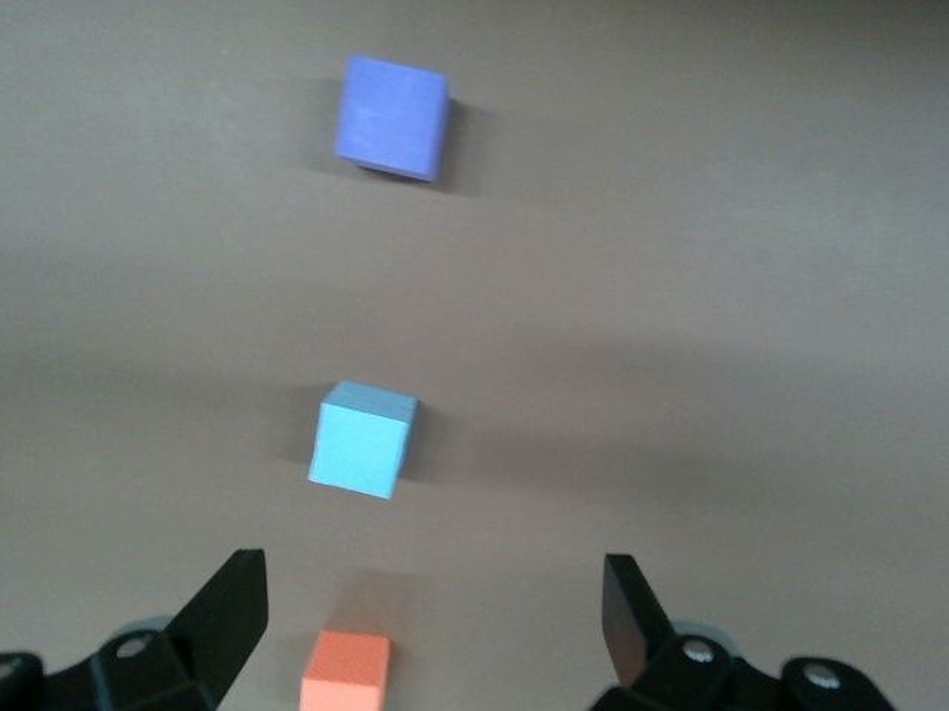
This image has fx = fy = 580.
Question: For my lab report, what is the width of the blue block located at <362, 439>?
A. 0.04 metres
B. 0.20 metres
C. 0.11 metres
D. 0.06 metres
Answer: D

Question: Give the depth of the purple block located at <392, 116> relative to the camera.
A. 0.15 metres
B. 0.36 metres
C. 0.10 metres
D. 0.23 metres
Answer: B

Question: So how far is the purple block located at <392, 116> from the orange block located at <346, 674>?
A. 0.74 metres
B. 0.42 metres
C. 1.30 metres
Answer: B

